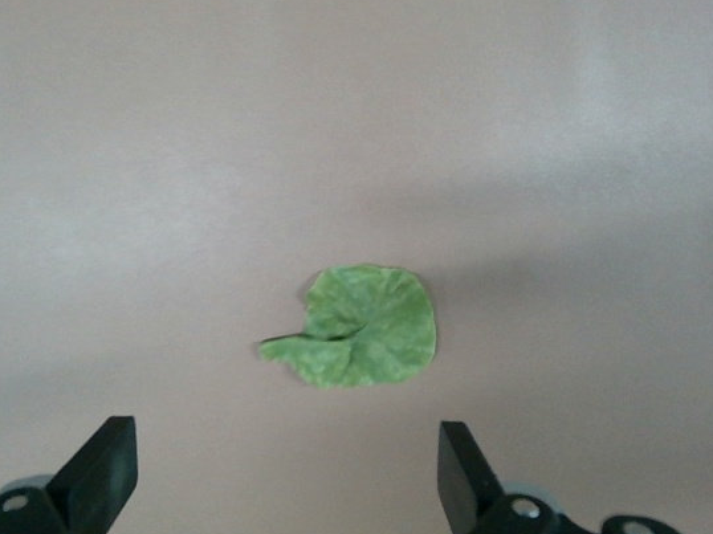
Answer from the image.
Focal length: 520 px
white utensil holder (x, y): no white utensil holder in this image
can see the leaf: YES
